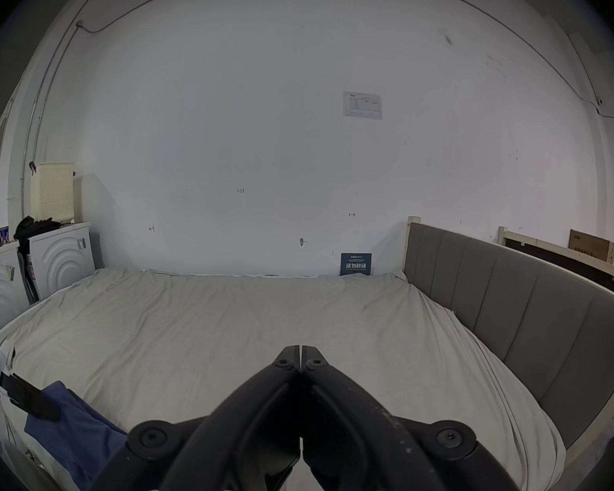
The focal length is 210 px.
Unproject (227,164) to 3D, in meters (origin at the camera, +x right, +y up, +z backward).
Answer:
(-0.438, 0.455, -1.091)

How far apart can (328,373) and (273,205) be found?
1.116 meters

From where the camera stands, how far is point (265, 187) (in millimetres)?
1123

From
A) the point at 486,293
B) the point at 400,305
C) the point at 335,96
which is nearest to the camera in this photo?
the point at 486,293

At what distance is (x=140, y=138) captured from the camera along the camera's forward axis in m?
1.027

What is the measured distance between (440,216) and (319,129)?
88.6 cm

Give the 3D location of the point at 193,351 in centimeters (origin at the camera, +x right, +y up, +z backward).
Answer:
(-31.3, -28.9, -48.8)

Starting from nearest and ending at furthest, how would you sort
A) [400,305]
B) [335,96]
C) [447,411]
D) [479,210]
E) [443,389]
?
[447,411] → [443,389] → [400,305] → [335,96] → [479,210]

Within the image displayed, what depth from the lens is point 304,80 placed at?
99.7cm

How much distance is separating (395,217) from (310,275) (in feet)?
1.940

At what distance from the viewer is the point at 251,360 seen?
0.485m

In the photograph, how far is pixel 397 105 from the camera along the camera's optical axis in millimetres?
1027

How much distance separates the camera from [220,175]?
3.618 ft

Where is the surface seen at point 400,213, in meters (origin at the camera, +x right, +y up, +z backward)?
(0.536, 0.186, -1.157)

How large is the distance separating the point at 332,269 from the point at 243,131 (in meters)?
0.927

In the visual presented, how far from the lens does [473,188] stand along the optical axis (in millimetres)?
1115

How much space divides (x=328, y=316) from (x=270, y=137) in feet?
3.103

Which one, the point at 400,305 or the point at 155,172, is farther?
the point at 155,172

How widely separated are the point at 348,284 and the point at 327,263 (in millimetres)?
231

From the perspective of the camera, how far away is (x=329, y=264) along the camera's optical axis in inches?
47.61

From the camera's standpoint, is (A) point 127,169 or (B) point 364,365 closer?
(B) point 364,365

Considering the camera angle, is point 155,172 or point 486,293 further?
point 155,172

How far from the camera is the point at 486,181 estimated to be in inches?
43.25
